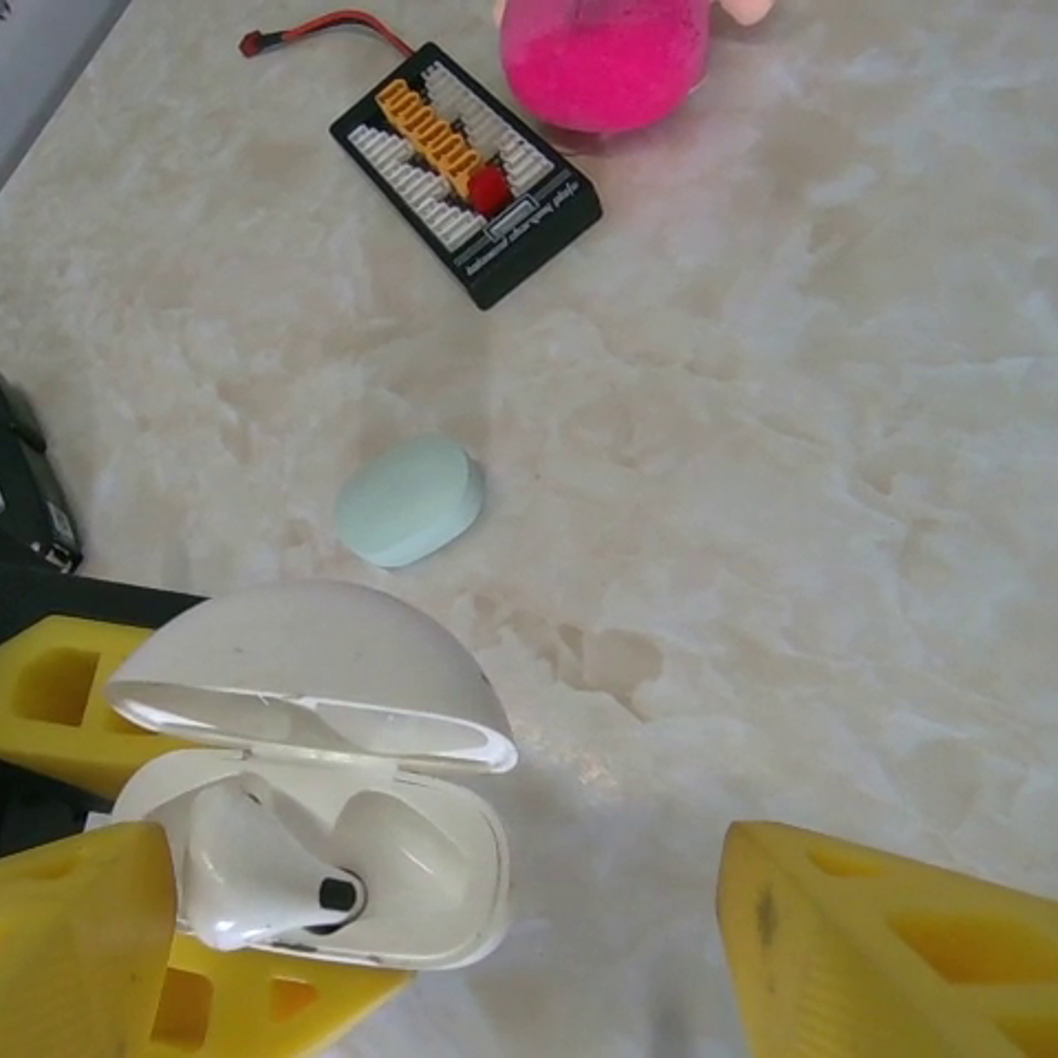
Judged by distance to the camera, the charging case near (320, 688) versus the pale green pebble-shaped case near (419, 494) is closer.
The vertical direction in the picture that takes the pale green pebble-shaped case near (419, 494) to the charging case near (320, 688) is down.
